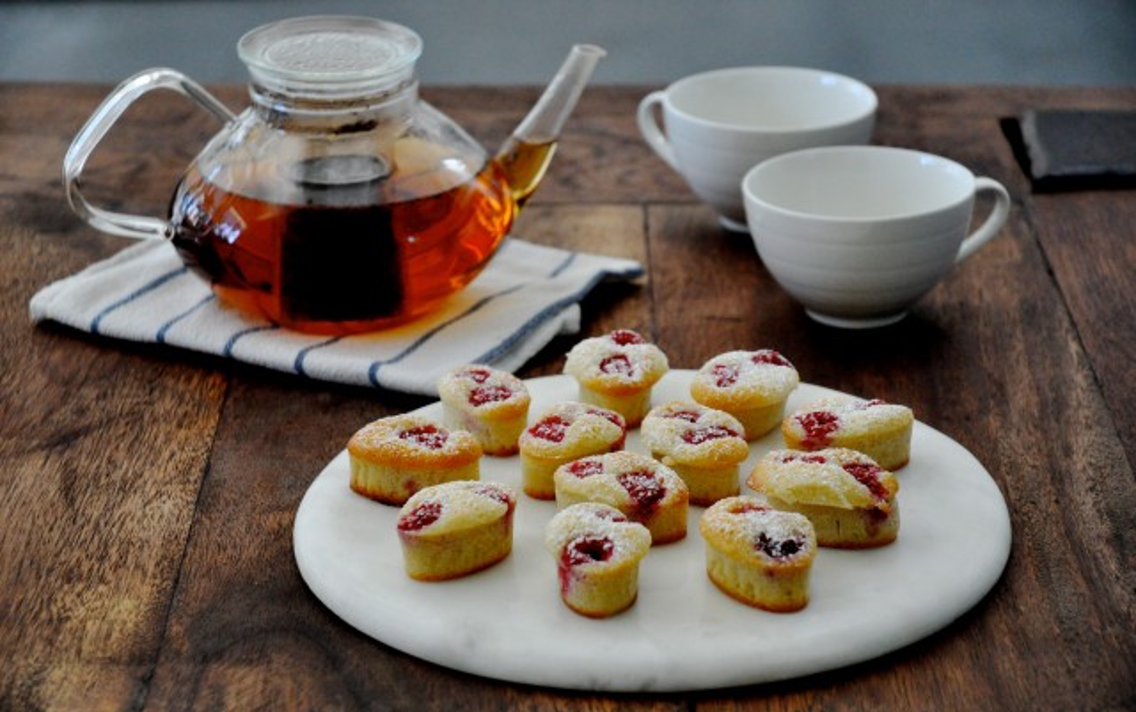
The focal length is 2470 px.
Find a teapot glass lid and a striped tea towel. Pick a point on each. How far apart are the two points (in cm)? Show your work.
Teapot glass lid: pixel (331, 55), depth ≈ 124.1 cm
Striped tea towel: pixel (377, 361), depth ≈ 123.4 cm
Difference across the image ≈ 15.5 cm
Depth difference = 124.1 - 123.4 = 0.7 cm
Total distance = √(difference across the image² + depth difference²) = √(15.5² + 0.7²) = 15.5 cm
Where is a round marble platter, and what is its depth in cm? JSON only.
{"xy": [671, 579], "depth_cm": 103.6}
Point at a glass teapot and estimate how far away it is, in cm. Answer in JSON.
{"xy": [336, 176], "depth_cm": 124.2}
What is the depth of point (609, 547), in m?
1.013
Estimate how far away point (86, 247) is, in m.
1.401
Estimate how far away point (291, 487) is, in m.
1.132
